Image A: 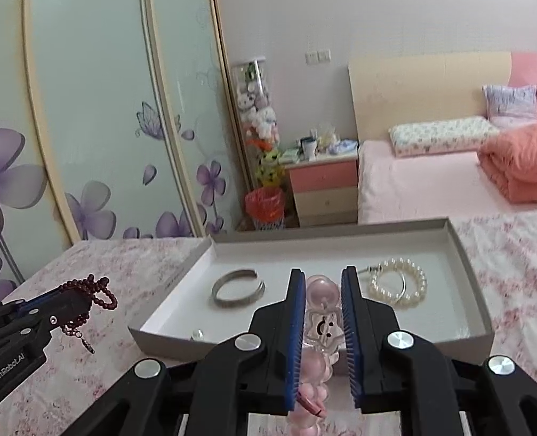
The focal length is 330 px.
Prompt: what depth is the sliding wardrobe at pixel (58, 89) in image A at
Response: Maybe 96 centimetres.

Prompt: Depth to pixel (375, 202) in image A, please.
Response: Roughly 127 centimetres from the viewpoint.

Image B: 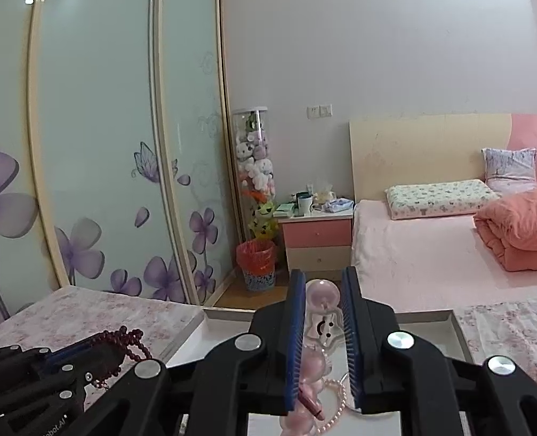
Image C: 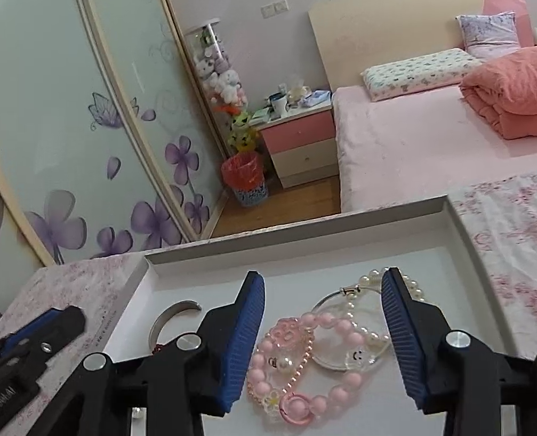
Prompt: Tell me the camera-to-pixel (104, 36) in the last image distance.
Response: 126 centimetres.

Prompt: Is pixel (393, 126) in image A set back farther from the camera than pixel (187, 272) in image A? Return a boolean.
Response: true

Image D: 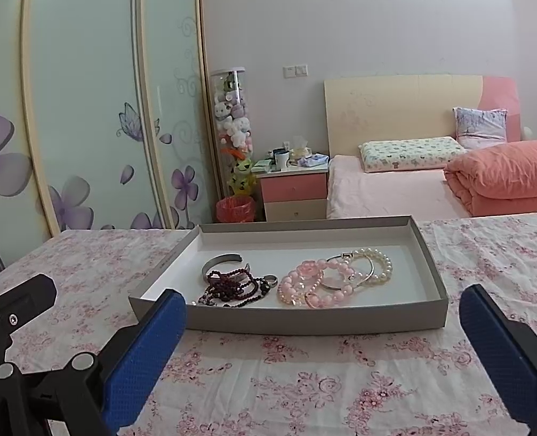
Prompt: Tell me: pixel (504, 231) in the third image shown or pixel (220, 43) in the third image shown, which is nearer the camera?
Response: The closer one is pixel (504, 231) in the third image shown.

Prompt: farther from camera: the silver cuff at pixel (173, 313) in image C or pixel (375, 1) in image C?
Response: Pixel (375, 1) in image C is the farther one.

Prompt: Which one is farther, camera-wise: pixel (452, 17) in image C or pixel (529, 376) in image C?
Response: My answer is pixel (452, 17) in image C.

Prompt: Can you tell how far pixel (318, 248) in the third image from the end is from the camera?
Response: Maybe 205 centimetres.

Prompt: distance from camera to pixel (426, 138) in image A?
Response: About 163 centimetres from the camera.

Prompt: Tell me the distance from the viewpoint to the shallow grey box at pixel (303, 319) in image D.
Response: The depth is 28 centimetres.

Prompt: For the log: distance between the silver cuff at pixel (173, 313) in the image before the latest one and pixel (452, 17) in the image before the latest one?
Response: Around 217 centimetres.

